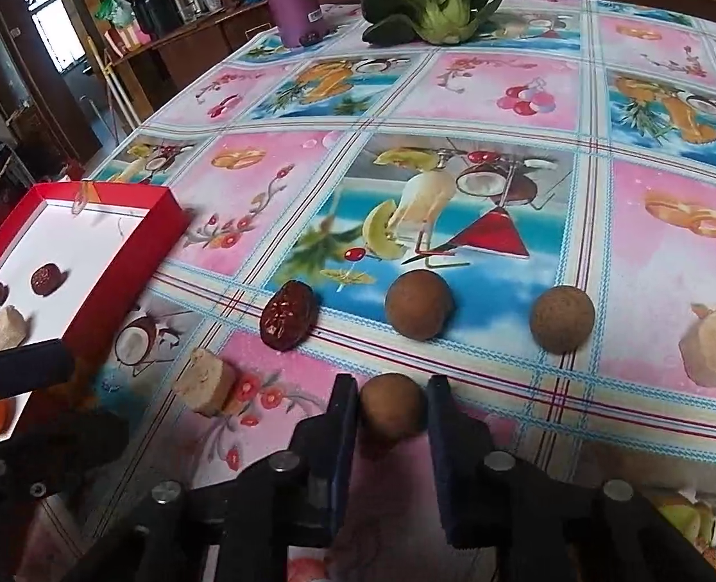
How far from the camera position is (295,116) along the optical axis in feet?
0.946

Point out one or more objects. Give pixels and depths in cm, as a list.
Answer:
- tray (138,260): 20.2 cm

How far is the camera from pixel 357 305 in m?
0.161

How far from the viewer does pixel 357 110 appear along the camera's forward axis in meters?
0.267

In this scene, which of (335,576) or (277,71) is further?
(277,71)

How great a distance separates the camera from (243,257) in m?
0.200

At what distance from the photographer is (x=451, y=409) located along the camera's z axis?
99mm

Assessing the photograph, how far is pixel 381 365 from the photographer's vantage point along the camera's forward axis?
14.2 centimetres

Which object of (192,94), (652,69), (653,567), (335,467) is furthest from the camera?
(192,94)

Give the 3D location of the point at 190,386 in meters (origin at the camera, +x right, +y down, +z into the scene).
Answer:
(-0.065, 0.037, 0.141)

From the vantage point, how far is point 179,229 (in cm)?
22.8

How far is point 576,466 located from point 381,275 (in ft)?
0.352

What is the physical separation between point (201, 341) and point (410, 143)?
0.521ft

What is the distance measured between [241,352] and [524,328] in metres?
0.114

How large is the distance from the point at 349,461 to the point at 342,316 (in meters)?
0.076

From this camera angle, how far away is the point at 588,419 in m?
0.108

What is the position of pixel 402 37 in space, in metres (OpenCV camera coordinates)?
(0.040, -0.255, 0.338)

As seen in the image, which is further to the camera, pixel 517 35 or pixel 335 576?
pixel 517 35
